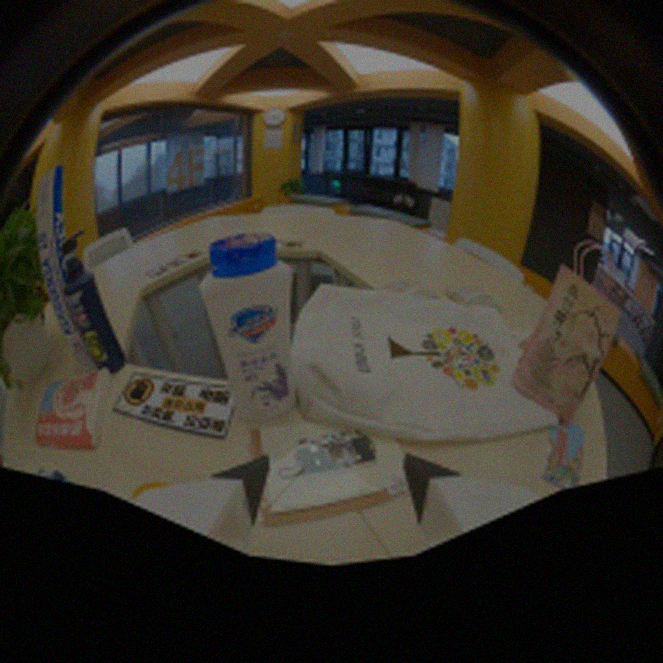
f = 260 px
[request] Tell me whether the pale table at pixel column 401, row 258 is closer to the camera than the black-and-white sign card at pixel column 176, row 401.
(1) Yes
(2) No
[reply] 2
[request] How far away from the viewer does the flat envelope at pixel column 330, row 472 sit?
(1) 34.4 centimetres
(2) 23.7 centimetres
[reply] 2
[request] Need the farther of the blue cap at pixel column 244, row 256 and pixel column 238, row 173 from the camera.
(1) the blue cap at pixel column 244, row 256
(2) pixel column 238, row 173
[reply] 2
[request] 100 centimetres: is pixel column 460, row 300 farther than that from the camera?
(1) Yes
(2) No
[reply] 2
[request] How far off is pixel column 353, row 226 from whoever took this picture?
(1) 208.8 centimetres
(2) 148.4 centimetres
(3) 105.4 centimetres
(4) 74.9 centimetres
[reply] 3
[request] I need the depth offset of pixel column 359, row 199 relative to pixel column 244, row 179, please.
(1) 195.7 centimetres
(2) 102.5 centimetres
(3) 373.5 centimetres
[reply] 2
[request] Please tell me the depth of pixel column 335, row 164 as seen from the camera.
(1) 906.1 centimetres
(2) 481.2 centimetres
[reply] 2
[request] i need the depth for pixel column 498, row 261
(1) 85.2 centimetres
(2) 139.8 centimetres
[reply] 1
